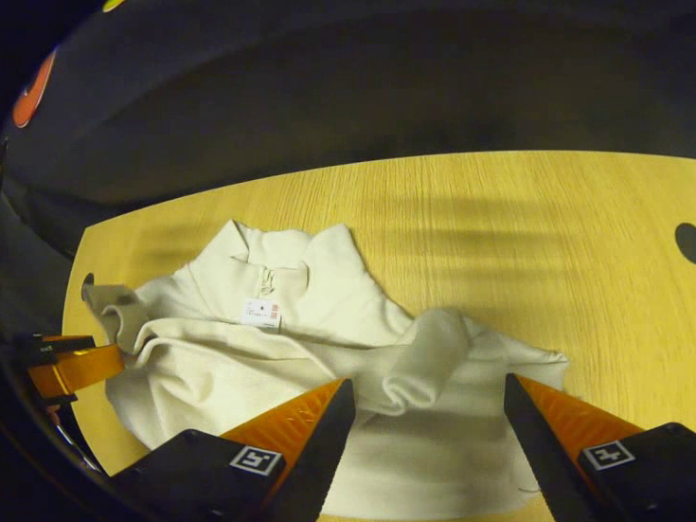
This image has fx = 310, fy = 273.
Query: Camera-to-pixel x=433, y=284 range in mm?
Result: 248 mm.
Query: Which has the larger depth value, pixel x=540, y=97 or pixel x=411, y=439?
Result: Pixel x=540, y=97.
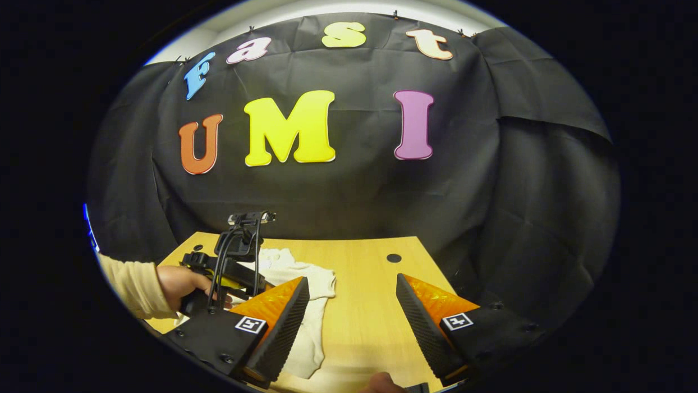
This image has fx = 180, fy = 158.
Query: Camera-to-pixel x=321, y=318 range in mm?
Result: 338 mm.
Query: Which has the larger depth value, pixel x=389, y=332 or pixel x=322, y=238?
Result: Pixel x=322, y=238.
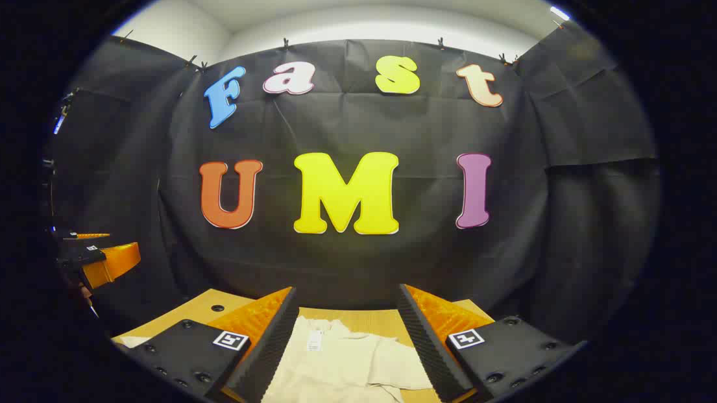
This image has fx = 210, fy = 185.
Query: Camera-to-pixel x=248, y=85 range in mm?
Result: 701 mm.
